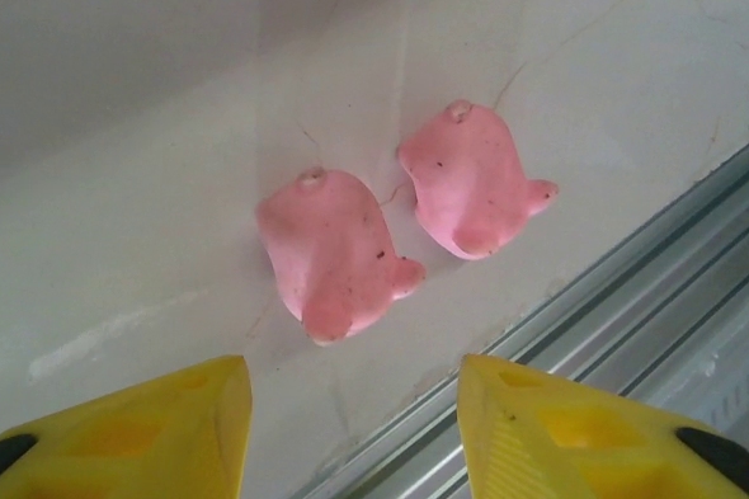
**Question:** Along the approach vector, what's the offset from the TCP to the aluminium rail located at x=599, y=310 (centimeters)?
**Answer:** 9.4

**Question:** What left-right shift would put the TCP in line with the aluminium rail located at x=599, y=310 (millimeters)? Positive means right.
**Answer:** 102

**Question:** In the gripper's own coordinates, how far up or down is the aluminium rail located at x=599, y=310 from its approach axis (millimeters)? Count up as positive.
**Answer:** -59

